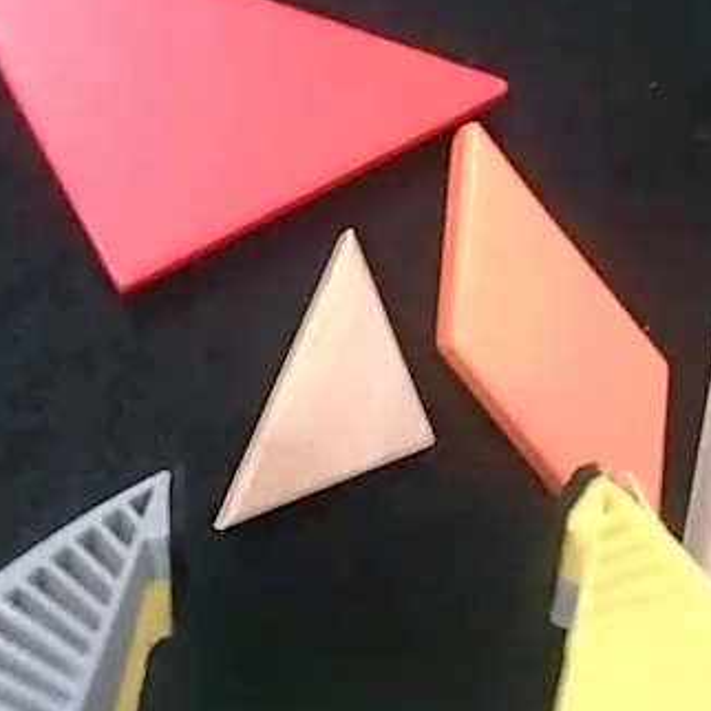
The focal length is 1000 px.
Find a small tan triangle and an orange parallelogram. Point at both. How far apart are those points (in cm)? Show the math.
Small tan triangle: pixel (332, 400), depth ≈ 15.4 cm
Orange parallelogram: pixel (548, 319), depth ≈ 15.9 cm
Difference in the image plane ≈ 3.7 cm
Depth difference = 15.9 - 15.4 = 0.5 cm
Distance = √(difference in the image plane² + depth difference²) = √(3.7² + 0.5²) = 3.7 cm
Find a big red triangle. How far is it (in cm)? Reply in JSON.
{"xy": [195, 102], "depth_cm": 15.5}
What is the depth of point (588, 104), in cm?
16.3
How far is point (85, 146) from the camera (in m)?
0.153
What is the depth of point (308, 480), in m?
0.152
